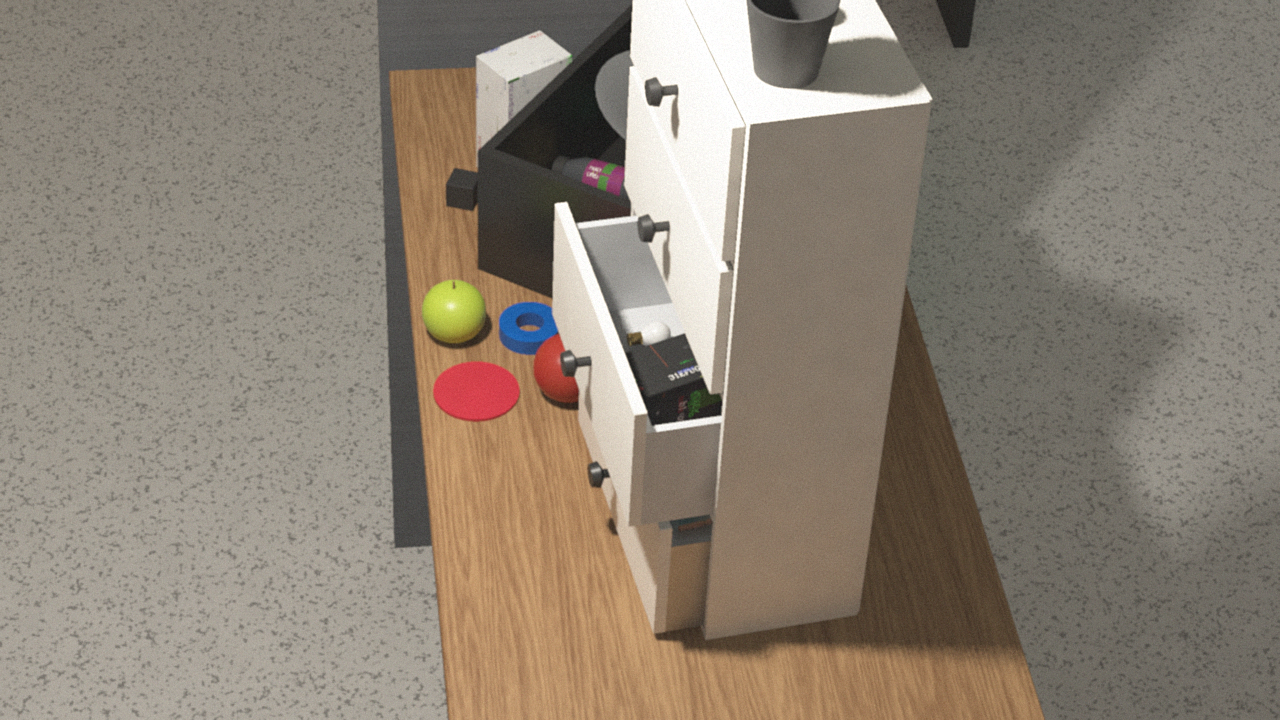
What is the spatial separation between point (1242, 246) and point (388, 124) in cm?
182.6

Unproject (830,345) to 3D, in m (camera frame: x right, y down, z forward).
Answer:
(0.173, -0.013, 2.321)

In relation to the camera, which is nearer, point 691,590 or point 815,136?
point 815,136

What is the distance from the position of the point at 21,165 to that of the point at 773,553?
248.0cm

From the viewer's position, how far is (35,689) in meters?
3.655

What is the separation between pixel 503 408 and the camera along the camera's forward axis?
2783 mm

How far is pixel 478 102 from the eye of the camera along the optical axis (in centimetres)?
304.5

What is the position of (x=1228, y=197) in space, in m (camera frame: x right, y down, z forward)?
(1.068, -0.295, 4.647)

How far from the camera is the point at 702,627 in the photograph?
100.48 inches

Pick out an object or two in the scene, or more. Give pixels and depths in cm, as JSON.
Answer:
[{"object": "bulb", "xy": [649, 334], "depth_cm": 260.2}, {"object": "cup", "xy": [789, 39], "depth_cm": 212.5}]

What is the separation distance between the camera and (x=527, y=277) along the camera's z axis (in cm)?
293.2

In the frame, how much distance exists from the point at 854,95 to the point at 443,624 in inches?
28.48

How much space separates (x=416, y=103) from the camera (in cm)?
320.6

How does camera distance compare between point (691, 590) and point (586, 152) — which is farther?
point (586, 152)

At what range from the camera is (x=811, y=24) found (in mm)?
2115

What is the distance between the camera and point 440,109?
319.9 centimetres

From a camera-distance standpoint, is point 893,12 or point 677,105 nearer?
point 677,105

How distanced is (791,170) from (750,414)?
278 mm
